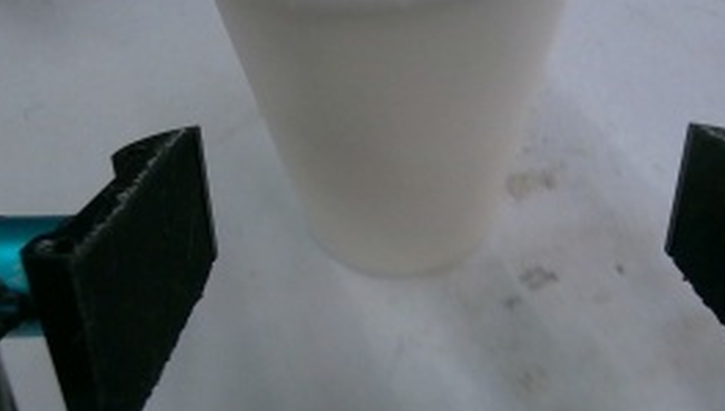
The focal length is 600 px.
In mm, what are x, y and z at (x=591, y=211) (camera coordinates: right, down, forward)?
(62, 1, 159)

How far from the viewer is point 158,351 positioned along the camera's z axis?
0.088 metres

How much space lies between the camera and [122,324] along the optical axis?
78 millimetres

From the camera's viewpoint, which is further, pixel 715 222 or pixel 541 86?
pixel 541 86

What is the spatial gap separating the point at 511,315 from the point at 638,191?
0.054m

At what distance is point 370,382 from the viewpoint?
0.443 feet

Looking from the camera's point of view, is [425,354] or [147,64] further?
[147,64]

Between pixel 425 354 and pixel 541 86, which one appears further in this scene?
pixel 541 86

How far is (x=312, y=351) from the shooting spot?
0.141 metres

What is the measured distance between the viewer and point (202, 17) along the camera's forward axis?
0.223m

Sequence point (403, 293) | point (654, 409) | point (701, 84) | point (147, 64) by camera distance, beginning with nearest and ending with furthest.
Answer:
point (654, 409) → point (403, 293) → point (701, 84) → point (147, 64)

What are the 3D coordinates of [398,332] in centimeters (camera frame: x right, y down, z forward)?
(0.9, 3.0, 14.2)

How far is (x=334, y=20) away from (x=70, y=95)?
0.153 metres

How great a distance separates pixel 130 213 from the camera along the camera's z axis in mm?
80

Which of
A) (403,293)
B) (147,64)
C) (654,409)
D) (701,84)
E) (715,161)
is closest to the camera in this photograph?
(715,161)

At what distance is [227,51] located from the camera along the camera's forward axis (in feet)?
0.689

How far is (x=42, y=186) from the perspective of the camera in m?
0.178

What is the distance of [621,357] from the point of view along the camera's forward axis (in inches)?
5.26

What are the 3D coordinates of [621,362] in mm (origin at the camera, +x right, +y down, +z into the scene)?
(59, 35, 133)

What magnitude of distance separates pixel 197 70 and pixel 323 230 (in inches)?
3.59

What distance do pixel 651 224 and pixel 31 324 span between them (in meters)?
0.141

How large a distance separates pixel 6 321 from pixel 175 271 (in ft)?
0.083
